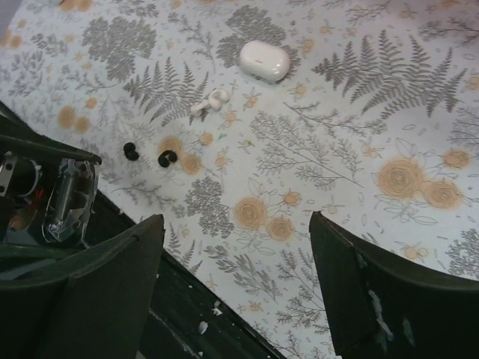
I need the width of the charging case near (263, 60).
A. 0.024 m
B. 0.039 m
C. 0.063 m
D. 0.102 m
B
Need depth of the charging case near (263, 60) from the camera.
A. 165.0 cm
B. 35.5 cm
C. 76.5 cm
B
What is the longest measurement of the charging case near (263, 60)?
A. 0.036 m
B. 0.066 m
B
